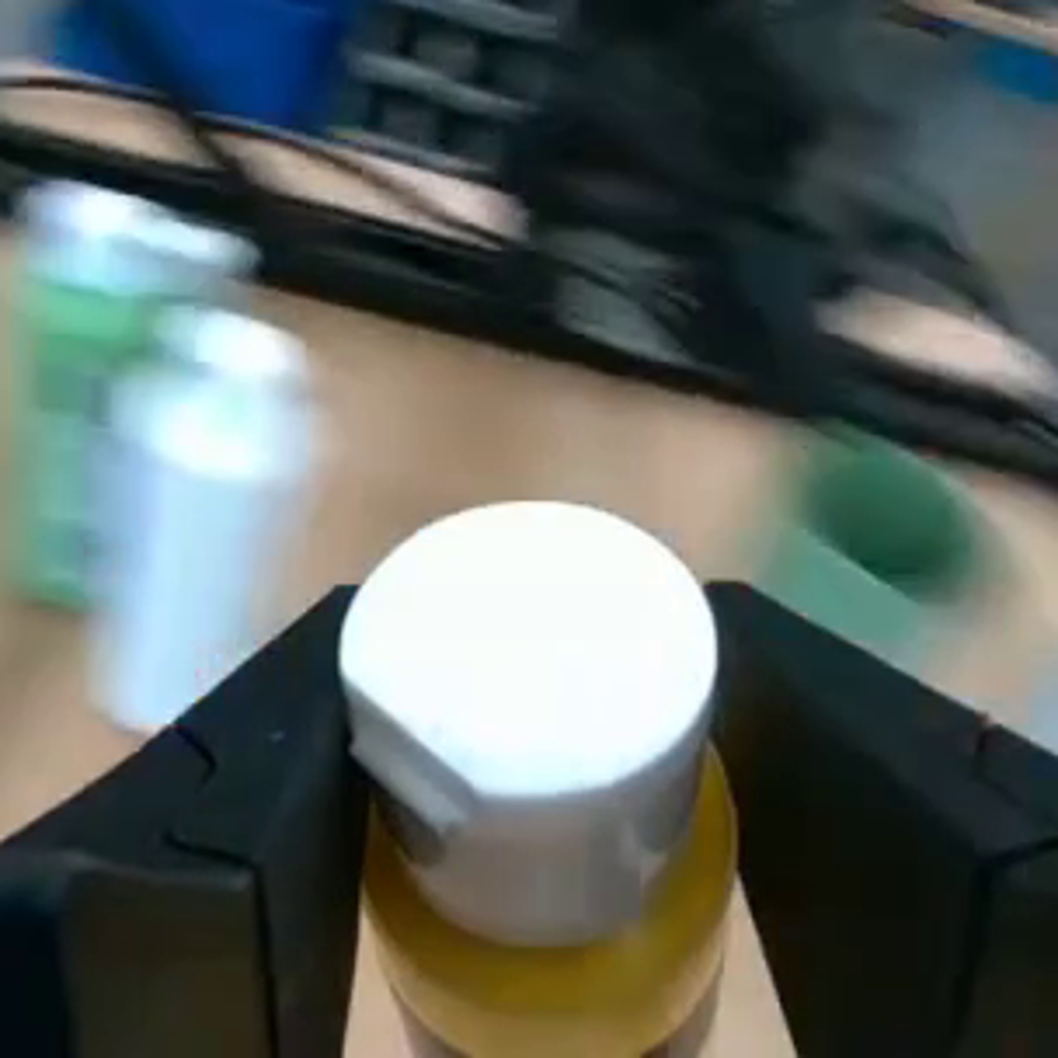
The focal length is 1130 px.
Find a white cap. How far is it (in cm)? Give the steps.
Location: (530, 642)
Opposite edges: (529, 502), (529, 944)
Apparent span = 944 - 502 = 442 px
True span ≈ 3.4 cm
Depth = focal length * true span / apparent span = 1130 * 3.4 / 442 = 8.7 cm
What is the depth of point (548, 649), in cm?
8.1
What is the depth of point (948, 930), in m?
0.062
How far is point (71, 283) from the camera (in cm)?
34.4
